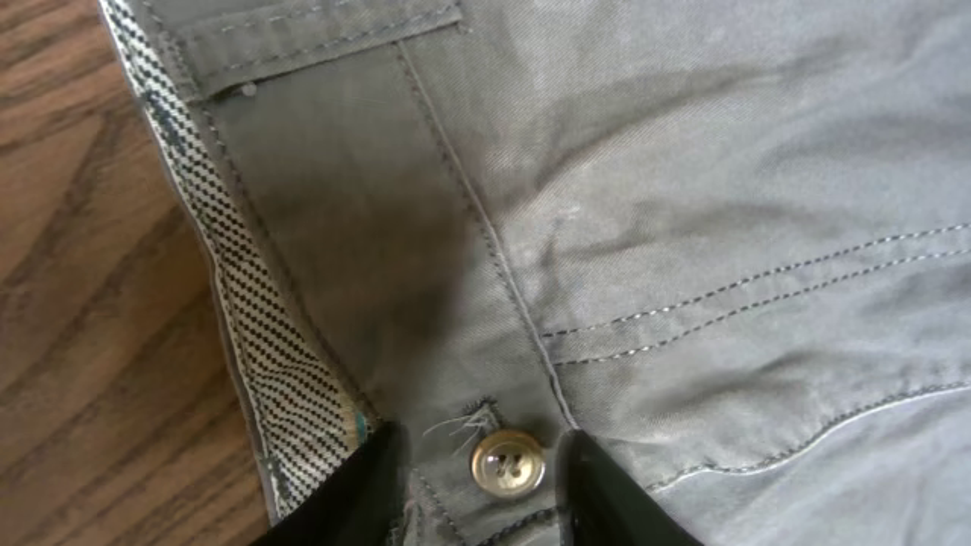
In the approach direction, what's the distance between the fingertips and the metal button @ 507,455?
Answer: I'd say 1 centimeter.
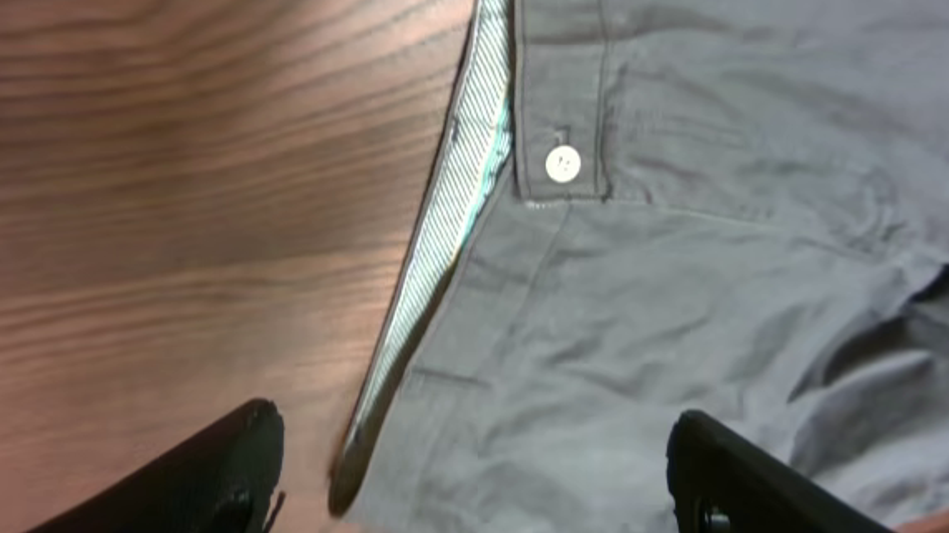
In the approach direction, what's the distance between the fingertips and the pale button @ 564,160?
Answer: I'd say 17 centimeters.
